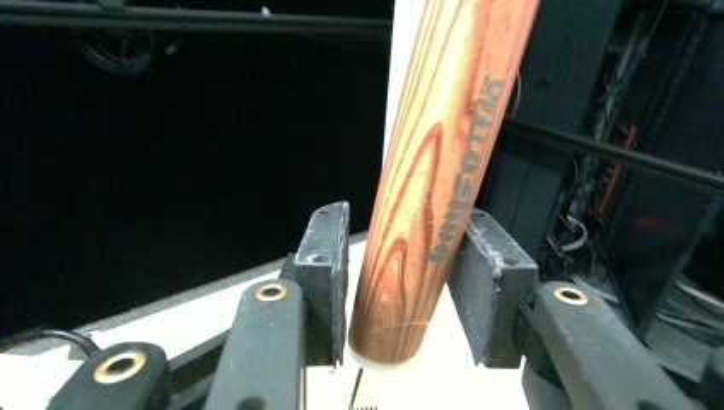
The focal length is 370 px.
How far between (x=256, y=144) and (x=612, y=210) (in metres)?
1.449

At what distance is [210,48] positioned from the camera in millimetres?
975

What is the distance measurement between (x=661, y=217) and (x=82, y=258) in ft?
5.845

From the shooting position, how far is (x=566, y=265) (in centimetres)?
151.5

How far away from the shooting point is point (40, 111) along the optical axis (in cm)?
81.9

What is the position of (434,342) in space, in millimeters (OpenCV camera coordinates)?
(95, 180, 484)

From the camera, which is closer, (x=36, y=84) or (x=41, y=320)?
(x=36, y=84)

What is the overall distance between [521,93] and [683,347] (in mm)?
1149

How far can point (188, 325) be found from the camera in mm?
486

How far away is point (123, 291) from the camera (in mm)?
1080

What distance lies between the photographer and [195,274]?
3.908 ft

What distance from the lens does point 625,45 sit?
4.472 ft

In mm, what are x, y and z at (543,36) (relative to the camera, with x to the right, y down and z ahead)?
(550, -507, 1113)

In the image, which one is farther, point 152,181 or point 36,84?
point 152,181

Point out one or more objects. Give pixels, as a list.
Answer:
- reddish wooden handle (436, 187)

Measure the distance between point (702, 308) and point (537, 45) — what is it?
54.94 inches

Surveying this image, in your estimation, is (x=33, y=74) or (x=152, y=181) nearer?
(x=33, y=74)

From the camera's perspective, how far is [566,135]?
106.5 cm
